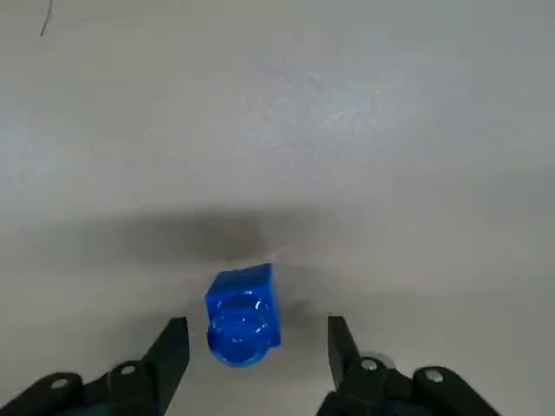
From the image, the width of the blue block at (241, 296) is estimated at 0.03 m.
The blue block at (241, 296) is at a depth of 0.15 m.
